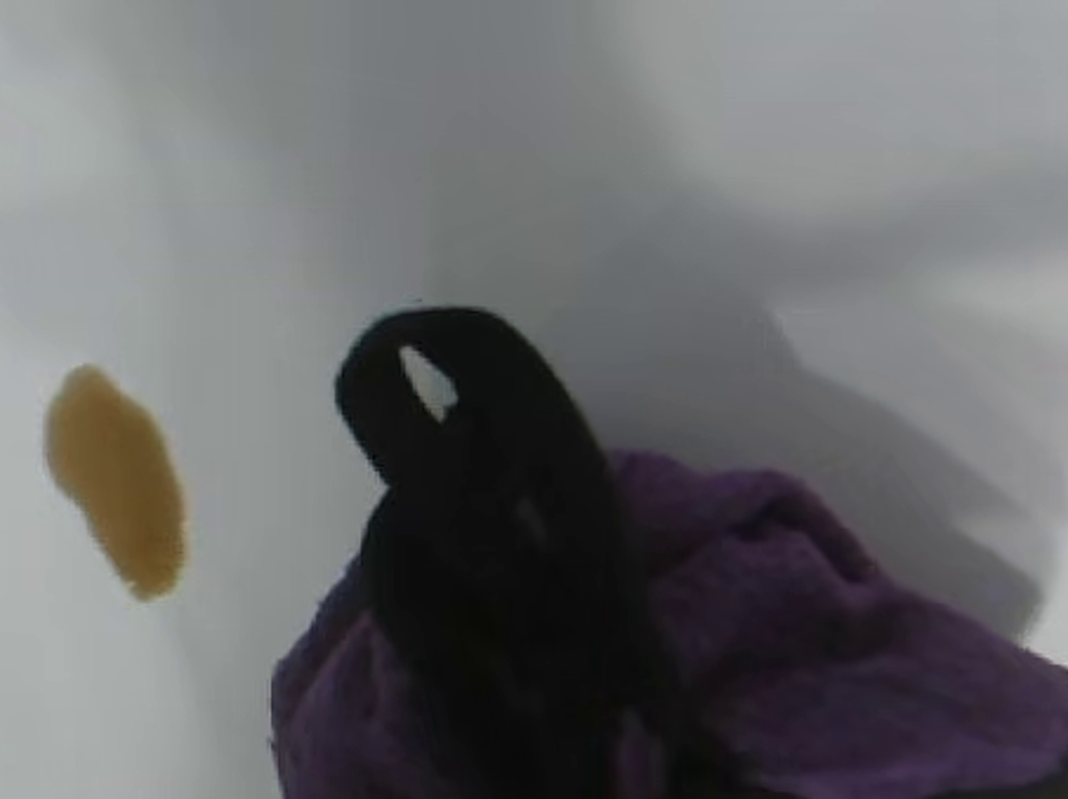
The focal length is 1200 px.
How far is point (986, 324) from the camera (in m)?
0.172
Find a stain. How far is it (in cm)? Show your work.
Location: (104, 441)
Opposite edges: (61, 387), (182, 564)
Span in the image = sqrt((182 - 61)^2 + (564 - 387)^2) = 214 px
Actual span: about 4.0 cm
Distance from the camera = focal length * actual span / span in the image = 1200 * 4.0 / 214 = 22.4 cm
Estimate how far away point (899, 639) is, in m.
0.133
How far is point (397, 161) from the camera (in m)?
0.195
